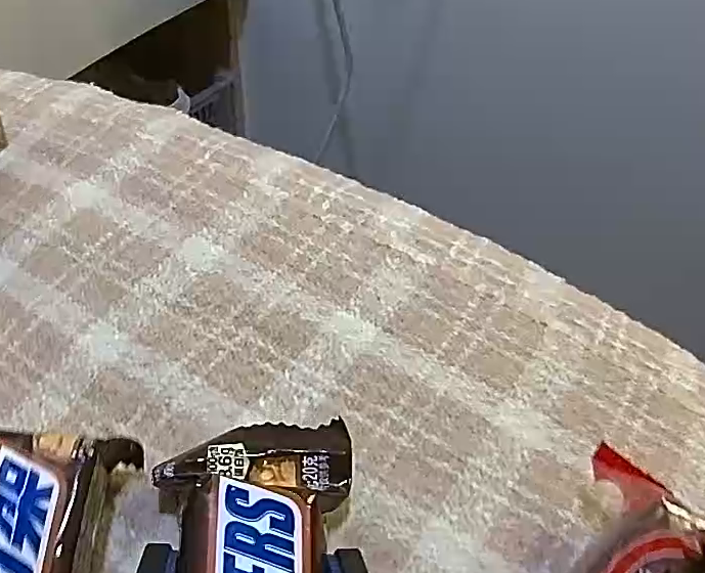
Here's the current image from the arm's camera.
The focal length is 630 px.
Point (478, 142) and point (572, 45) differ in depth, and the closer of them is point (572, 45).
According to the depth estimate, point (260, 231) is 18.3 centimeters from the camera.
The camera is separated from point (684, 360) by 16.9 centimeters.
